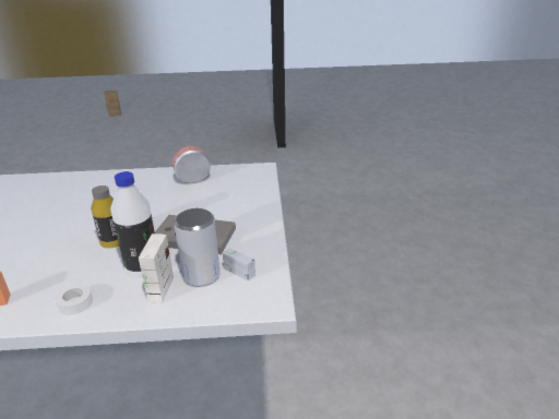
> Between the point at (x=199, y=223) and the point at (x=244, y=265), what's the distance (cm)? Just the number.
11.3
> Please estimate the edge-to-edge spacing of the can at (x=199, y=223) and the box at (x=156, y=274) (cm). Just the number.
1.6
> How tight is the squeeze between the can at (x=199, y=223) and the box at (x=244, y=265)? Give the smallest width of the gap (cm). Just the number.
0.8
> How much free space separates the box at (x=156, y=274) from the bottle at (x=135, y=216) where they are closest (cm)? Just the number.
1.5
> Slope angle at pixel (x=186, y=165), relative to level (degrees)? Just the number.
90
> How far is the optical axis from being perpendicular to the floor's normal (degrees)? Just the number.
32
